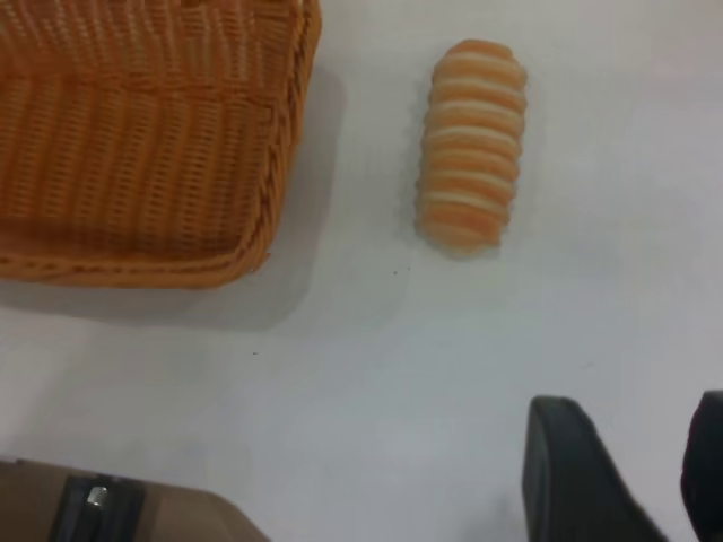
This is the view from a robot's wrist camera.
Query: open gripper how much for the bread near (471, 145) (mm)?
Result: About 63mm across.
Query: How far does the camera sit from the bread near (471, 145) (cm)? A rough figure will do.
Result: About 42cm from the camera.
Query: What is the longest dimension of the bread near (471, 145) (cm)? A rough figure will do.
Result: 14cm end to end.
